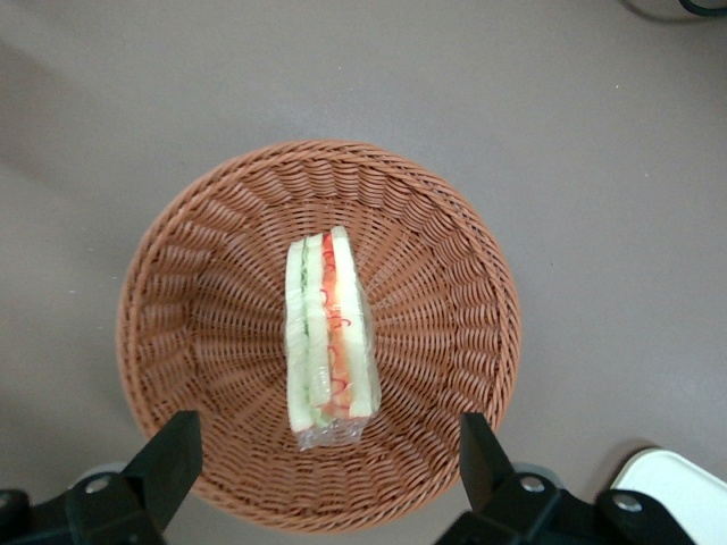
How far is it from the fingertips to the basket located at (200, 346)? Approx. 23.0 centimeters.
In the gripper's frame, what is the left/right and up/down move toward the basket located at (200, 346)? Left: 12.2 centimeters, down: 3.5 centimeters.
